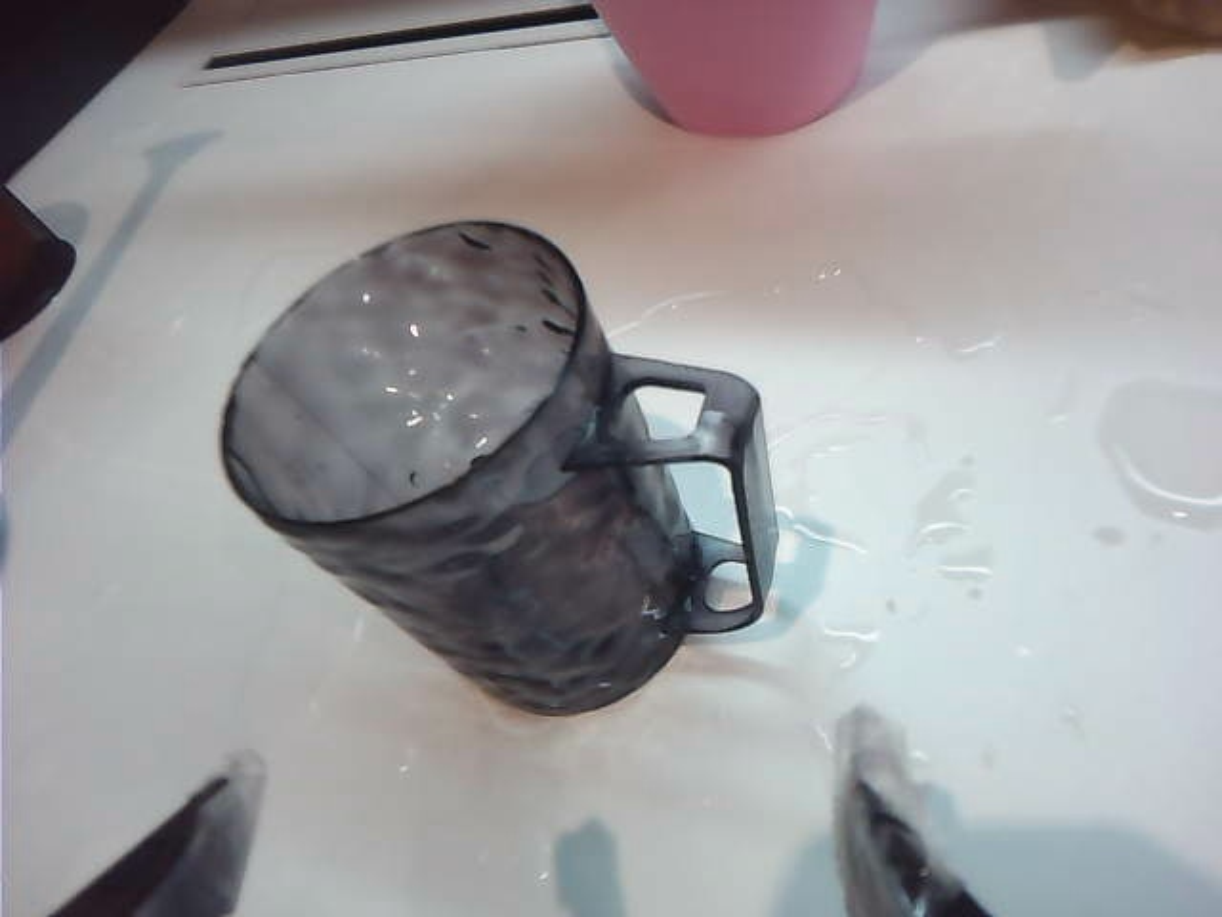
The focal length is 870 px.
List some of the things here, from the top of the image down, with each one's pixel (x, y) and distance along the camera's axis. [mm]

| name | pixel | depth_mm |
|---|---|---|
| pink plastic cup | [728, 67] | 308 |
| gray transparent plastic mug | [445, 423] | 218 |

